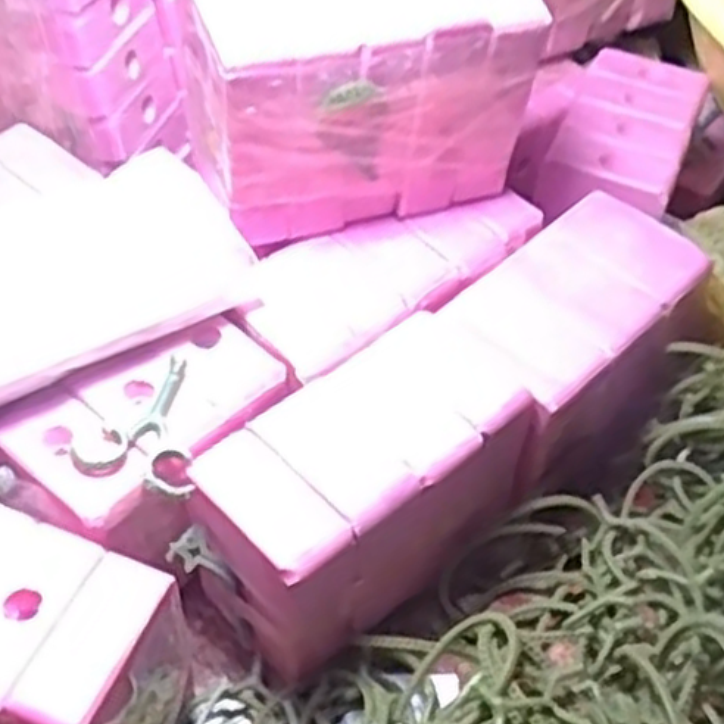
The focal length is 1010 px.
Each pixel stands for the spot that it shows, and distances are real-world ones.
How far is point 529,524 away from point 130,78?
198mm

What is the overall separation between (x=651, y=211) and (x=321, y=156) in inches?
4.77

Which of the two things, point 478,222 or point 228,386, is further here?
point 478,222

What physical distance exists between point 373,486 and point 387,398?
3.1 centimetres

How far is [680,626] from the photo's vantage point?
10.33 inches

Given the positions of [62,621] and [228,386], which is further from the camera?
[228,386]

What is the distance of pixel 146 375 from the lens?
0.276 m

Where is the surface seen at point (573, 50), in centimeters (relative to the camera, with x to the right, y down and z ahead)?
(8.8, -13.0, 42.4)

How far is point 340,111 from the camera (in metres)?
0.275

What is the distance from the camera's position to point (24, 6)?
0.310 m

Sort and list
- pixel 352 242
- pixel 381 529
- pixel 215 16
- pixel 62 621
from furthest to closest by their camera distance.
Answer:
1. pixel 352 242
2. pixel 215 16
3. pixel 381 529
4. pixel 62 621

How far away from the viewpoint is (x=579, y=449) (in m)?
0.313

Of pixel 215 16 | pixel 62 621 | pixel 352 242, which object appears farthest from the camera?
pixel 352 242

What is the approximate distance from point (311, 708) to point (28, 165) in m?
0.197

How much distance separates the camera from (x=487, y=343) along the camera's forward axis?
29.1 centimetres

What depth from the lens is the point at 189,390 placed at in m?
0.271

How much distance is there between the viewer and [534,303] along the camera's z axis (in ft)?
0.994

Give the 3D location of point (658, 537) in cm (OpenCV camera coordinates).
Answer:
(9.1, 5.4, 30.6)

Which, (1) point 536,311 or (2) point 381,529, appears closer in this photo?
(2) point 381,529

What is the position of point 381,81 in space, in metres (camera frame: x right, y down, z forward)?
(0.005, -0.075, 0.272)

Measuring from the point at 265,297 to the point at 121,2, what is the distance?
116 mm

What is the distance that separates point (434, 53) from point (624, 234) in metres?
0.095

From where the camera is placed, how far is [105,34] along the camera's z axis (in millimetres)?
326
